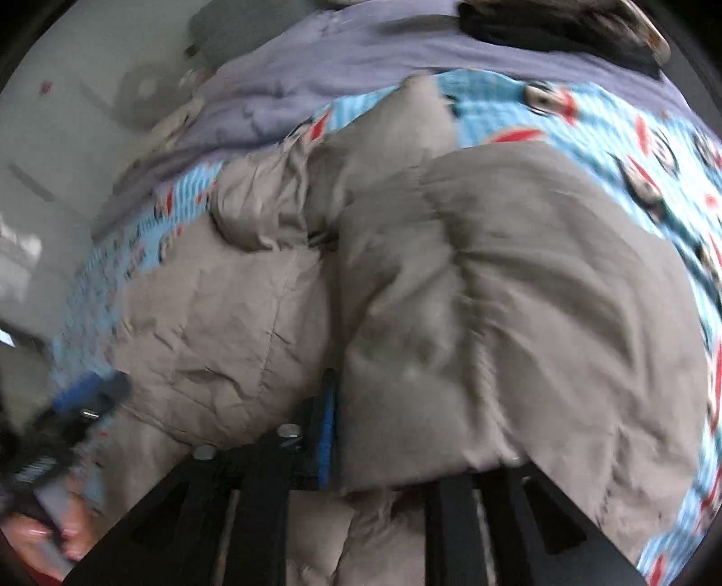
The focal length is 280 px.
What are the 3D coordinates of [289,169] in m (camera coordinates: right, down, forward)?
(-0.042, -0.090, 0.162)

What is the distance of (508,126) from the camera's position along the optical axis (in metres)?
0.163

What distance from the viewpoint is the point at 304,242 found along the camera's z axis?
0.160 m

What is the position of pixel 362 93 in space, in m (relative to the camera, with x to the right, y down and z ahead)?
(0.010, -0.259, 0.261)

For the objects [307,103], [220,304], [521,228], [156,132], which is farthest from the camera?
[156,132]

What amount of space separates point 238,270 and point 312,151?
0.092 meters

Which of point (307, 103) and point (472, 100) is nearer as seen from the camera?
point (472, 100)

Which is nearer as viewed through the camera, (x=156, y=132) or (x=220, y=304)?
(x=220, y=304)

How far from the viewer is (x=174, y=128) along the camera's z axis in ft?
1.709

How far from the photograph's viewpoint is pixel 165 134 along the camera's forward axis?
1.681 ft

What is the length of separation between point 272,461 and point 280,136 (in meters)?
0.361

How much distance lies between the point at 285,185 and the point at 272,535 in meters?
0.174

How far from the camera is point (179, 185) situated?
1.102 ft

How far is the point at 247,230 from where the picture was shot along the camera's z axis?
0.169 meters

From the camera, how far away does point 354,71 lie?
29.4cm

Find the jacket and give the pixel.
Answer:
(518, 288)

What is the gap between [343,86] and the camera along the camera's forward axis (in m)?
0.284
